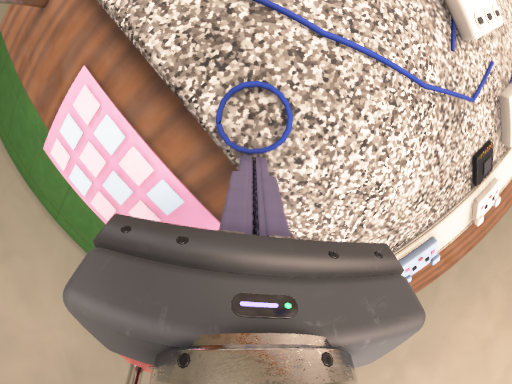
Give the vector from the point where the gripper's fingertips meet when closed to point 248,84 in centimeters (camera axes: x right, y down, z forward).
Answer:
(-0.2, -6.6, -4.8)

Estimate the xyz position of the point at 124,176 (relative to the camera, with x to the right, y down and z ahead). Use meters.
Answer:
(-0.187, -0.022, 0.252)

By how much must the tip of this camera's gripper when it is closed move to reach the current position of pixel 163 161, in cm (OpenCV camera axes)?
(-11.8, -1.5, 4.4)

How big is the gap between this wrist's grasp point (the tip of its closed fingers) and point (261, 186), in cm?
6.6

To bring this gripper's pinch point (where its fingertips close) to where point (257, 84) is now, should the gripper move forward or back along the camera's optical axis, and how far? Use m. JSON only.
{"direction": "back", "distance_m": 0.047}

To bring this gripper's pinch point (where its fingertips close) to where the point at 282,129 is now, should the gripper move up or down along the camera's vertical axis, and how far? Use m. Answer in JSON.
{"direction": "up", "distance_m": 0.034}

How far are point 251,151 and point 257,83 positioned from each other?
6.4 centimetres

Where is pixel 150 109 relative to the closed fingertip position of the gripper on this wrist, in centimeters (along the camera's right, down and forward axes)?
(-12.6, -7.6, 1.1)

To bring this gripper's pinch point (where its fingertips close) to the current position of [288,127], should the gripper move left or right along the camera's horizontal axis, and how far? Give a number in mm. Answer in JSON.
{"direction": "right", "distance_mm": 33}

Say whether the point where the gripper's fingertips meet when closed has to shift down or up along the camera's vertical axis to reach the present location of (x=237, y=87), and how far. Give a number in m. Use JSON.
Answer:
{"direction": "up", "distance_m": 0.064}

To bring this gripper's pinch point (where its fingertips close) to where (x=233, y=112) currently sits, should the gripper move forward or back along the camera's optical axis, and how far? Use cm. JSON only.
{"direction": "back", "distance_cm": 2.7}

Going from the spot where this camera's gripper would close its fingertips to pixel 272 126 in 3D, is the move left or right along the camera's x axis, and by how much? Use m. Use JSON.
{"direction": "right", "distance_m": 0.019}

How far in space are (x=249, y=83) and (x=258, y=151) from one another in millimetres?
64

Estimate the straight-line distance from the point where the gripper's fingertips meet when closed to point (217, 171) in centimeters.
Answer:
7.0

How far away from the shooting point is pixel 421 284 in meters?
0.438

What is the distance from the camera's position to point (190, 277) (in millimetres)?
56

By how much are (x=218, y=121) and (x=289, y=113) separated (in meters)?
0.064

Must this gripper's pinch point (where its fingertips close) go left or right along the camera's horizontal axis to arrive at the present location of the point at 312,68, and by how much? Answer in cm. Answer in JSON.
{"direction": "right", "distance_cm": 5.5}

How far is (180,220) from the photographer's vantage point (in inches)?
11.38

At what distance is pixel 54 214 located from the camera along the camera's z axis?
1.140 metres
